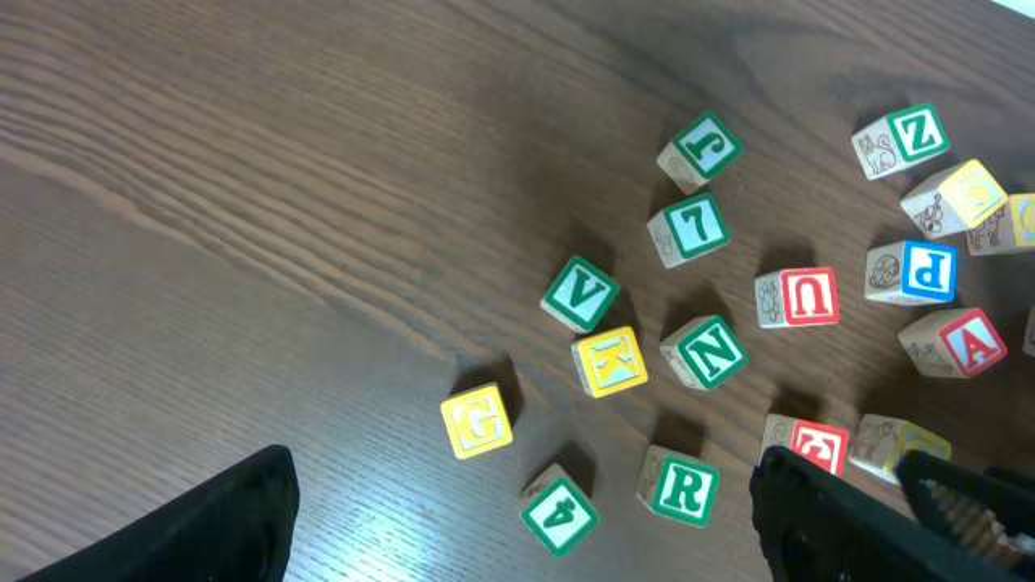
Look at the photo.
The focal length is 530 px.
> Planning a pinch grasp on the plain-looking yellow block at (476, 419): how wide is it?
About 1.2 inches
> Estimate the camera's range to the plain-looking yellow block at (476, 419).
About 10.4 inches
